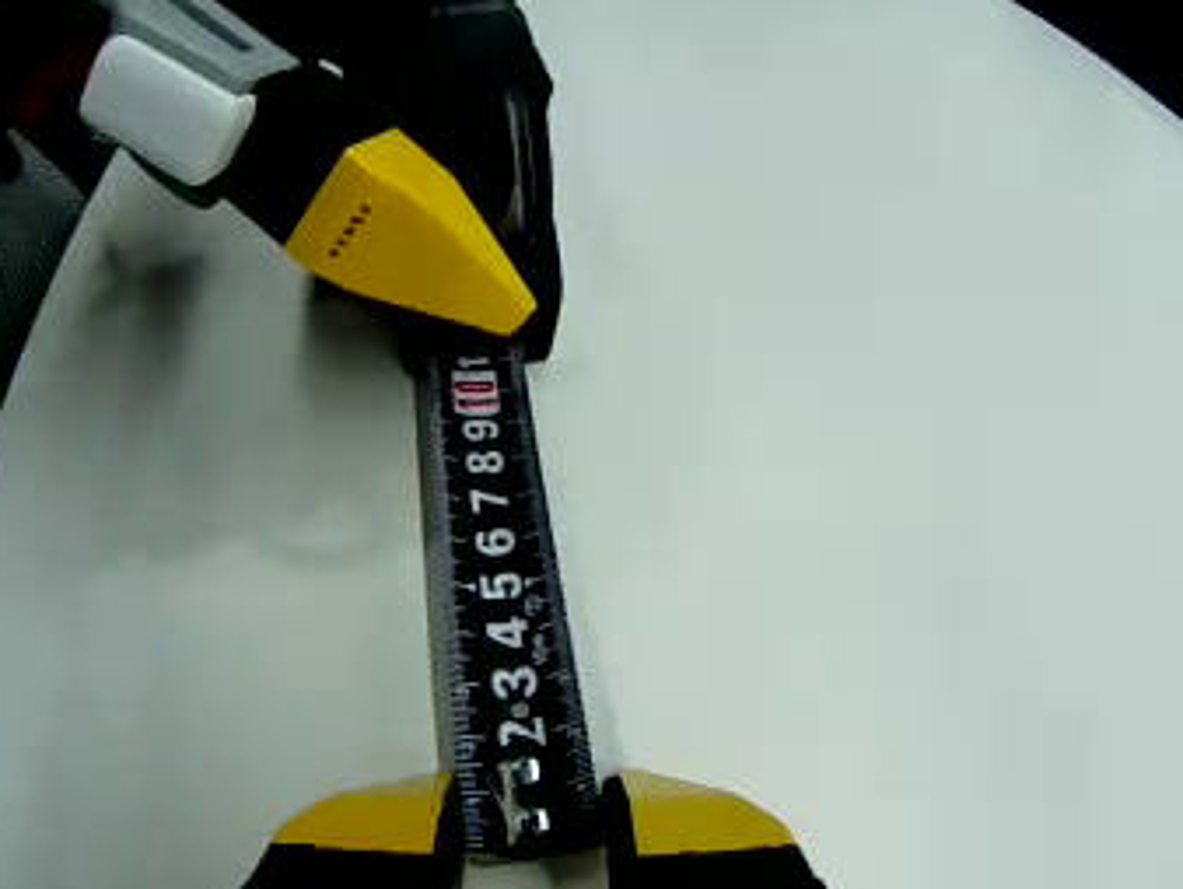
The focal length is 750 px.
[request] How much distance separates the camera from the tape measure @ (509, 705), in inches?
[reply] 4.8in
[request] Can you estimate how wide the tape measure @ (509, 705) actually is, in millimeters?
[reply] 25mm
